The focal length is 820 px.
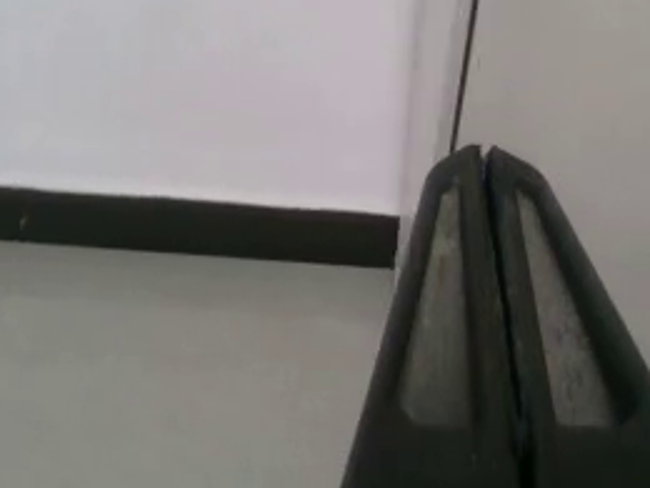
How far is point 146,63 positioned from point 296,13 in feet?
0.525

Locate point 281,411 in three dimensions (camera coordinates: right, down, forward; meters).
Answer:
(-0.041, 0.163, 0.812)

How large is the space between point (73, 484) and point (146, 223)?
290 mm

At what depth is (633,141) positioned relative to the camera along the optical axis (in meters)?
0.504

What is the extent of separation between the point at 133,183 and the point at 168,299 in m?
0.131

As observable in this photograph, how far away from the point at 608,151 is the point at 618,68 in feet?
0.199

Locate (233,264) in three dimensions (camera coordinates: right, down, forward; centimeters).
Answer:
(-10.1, 2.1, 93.9)

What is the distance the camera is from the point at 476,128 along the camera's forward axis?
1.648 feet

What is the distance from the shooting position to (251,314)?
891mm

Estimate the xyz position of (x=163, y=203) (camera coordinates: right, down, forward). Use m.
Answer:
(-0.173, -0.045, 0.906)

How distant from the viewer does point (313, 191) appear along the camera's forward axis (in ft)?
2.959

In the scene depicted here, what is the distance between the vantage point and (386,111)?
2.727 feet

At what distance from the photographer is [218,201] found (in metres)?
0.905

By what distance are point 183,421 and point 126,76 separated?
344 millimetres

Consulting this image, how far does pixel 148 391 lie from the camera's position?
82.5cm

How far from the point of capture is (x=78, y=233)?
36.86 inches

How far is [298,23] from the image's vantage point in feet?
2.548

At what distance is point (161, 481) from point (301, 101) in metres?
0.388
